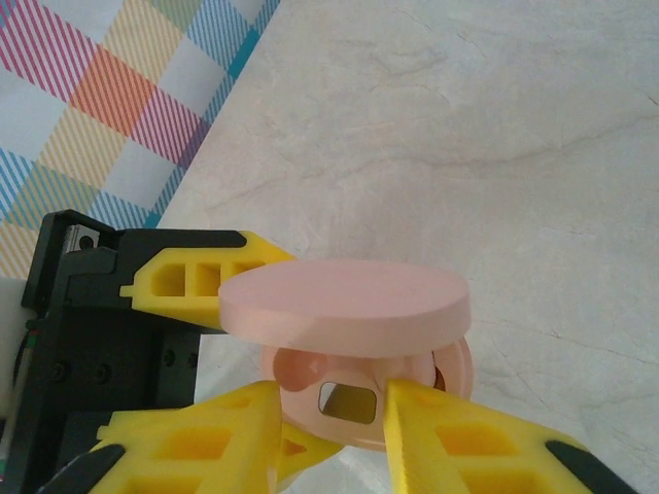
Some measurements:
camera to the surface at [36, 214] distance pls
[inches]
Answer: 21.4
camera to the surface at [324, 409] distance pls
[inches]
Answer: 4.1
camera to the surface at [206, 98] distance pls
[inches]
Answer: 25.8
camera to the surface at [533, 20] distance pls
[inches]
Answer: 14.9
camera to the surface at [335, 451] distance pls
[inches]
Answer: 4.2
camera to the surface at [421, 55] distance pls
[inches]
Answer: 17.2
